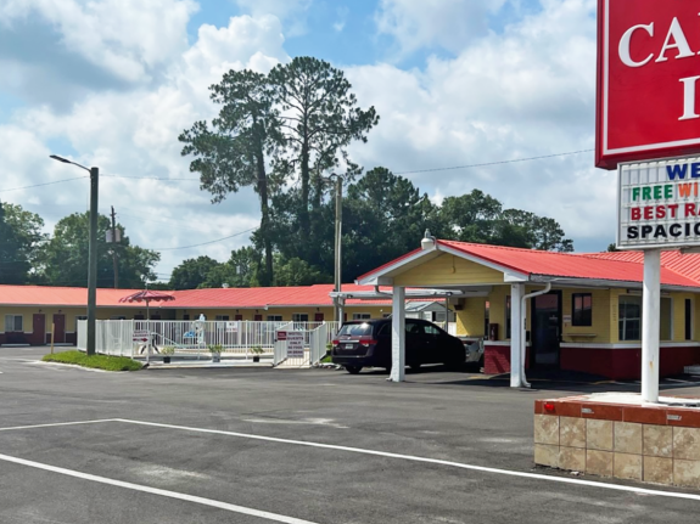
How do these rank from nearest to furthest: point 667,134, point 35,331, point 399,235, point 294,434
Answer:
point 667,134, point 294,434, point 35,331, point 399,235

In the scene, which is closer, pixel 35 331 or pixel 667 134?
pixel 667 134

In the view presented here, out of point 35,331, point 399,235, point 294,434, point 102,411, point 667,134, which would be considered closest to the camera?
point 667,134

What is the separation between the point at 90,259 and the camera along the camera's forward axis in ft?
107

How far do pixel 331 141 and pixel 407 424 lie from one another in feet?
192

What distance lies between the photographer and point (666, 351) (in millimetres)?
25184

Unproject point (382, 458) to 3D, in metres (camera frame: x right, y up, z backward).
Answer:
(0.38, -2.27, -9.76)

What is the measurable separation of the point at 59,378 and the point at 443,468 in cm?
1827

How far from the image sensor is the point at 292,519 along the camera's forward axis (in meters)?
6.91

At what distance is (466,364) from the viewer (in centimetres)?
2814

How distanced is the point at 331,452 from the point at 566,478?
9.58 feet

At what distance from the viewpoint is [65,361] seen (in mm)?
32638

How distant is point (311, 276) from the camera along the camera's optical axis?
6640 centimetres

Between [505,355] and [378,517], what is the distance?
18319mm

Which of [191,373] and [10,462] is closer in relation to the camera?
[10,462]

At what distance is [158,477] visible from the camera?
8766 mm

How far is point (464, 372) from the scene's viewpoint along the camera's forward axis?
27229mm

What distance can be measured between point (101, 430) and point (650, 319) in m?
7.63

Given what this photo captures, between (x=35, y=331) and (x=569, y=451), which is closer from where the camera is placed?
(x=569, y=451)

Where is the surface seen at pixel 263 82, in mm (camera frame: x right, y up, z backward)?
(-6877, 14375, -69927)

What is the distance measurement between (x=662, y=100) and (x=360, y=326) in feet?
60.4

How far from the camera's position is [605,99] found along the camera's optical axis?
31.2 ft

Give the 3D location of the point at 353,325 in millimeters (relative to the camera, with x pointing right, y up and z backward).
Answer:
(126, -2018, -27081)
